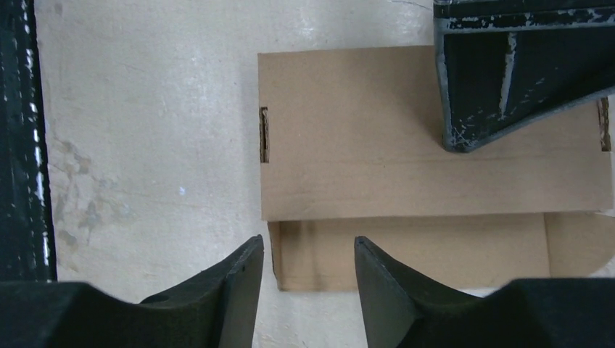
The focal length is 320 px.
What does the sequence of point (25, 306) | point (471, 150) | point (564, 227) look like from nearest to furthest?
point (25, 306) < point (471, 150) < point (564, 227)

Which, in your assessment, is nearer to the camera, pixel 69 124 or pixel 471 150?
pixel 471 150

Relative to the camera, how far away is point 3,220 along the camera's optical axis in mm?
219

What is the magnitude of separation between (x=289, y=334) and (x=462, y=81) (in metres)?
0.185

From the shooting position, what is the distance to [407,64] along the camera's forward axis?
0.537ft

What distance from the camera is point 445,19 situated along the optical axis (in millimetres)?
101

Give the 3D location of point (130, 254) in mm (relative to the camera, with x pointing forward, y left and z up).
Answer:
(219, 128, -54)

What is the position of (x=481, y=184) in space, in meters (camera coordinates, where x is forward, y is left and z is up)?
(0.159, -0.086, -0.003)

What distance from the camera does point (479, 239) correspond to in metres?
0.208

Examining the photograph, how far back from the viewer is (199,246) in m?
0.217

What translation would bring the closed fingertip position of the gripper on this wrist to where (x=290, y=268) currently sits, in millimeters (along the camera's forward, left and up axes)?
(65, 14, -35)

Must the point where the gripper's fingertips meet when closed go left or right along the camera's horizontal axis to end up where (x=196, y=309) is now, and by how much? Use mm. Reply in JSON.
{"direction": "left", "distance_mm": 21}

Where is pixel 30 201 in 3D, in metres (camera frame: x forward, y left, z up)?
(0.220, 0.201, -0.017)

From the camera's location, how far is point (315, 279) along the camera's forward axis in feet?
0.696

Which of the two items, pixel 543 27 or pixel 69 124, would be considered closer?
pixel 543 27

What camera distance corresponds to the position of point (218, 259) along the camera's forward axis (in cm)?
21.6

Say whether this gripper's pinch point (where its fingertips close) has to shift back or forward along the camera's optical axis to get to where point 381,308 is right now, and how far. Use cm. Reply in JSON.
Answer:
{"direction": "back", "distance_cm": 5.9}

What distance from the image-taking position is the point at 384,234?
21.1 centimetres

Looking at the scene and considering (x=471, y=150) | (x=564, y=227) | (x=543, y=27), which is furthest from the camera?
(x=564, y=227)

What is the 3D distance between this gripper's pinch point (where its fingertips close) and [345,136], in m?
0.054

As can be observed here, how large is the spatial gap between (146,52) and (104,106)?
0.049 metres

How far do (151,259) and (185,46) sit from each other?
0.152m

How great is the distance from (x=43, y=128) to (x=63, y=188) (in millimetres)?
46

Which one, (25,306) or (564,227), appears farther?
(564,227)

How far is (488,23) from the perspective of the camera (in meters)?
0.098

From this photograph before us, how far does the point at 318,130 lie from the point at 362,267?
0.247 feet

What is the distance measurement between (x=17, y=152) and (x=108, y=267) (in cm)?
10.5
